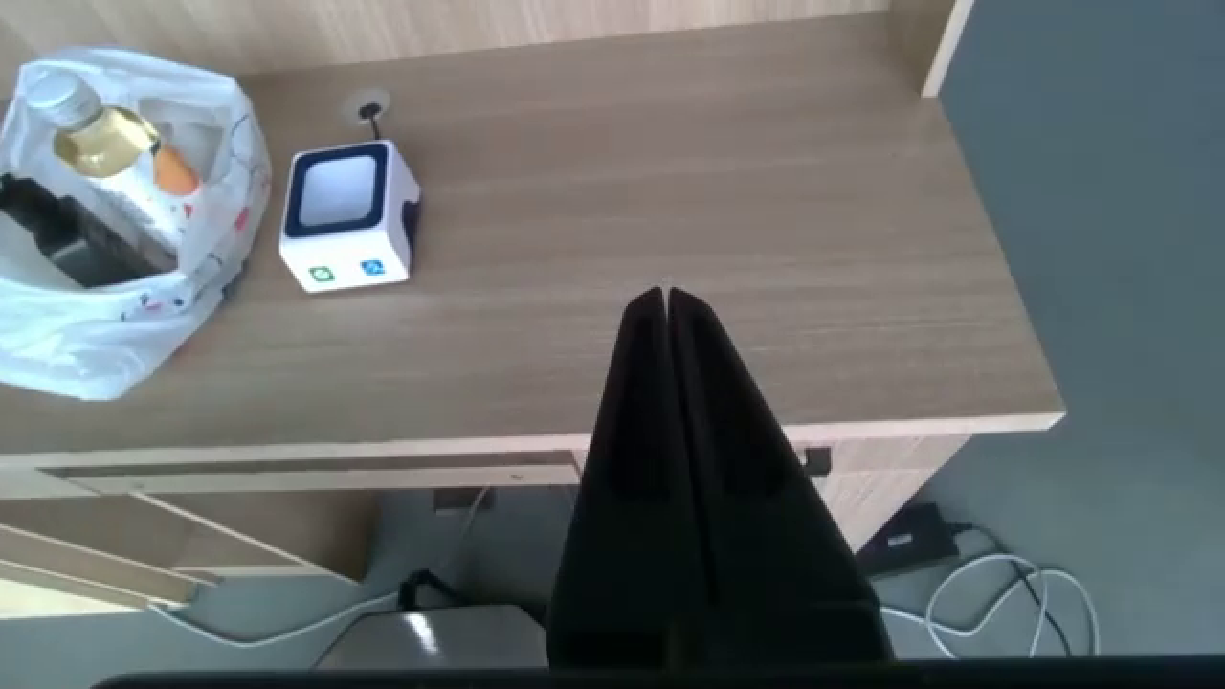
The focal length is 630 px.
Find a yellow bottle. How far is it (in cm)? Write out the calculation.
Pixel: (108, 144)
Opposite edges: (91, 182), (147, 122)
Apparent size = √((147 - 91)² + (182 - 122)²) = 82 px
Real size ≈ 6.4 cm
Distance = focal length × real size / apparent size = 630 × 6.4 / 82 = 49.2 cm
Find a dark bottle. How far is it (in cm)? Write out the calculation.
Pixel: (79, 242)
Opposite edges: (58, 266), (91, 212)
Apparent size = √((91 - 58)² + (266 - 212)²) = 63 px
Real size ≈ 5.0 cm
Distance = focal length × real size / apparent size = 630 × 5.0 / 63 = 50.0 cm
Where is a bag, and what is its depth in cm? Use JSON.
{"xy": [87, 337], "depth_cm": 47.0}
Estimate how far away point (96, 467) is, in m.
0.567
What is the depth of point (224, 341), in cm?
52.0
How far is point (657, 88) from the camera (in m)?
0.653
